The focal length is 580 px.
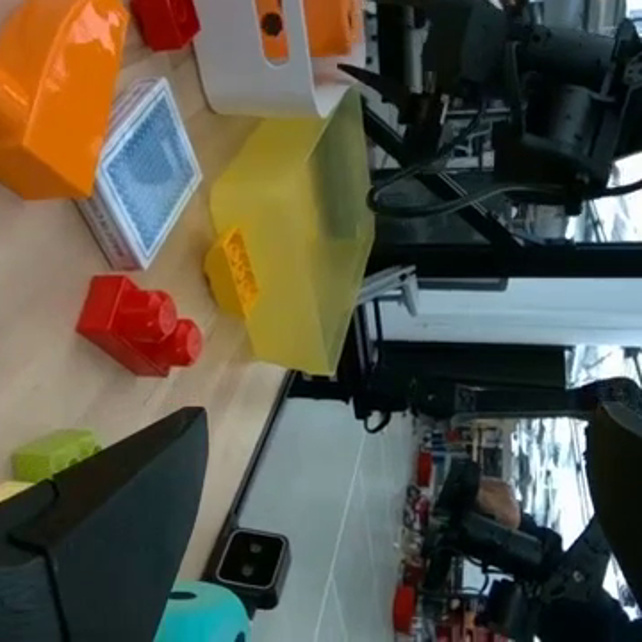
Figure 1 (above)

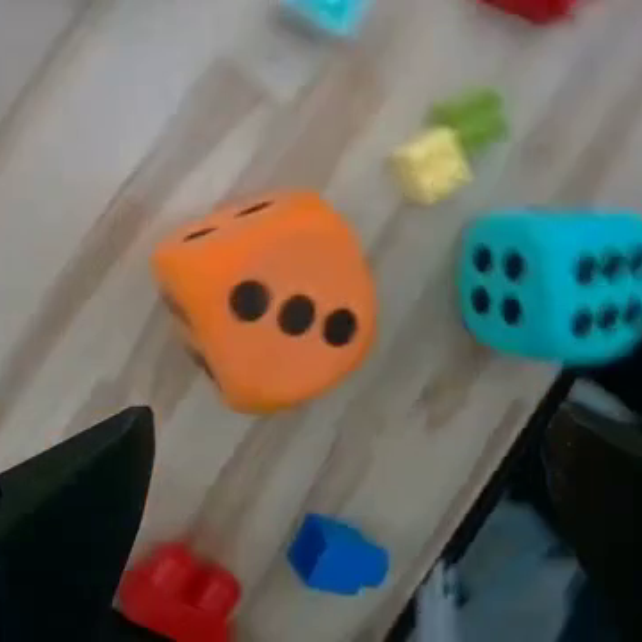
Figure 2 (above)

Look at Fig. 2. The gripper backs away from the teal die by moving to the left.
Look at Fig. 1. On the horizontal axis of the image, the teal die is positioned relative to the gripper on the left.
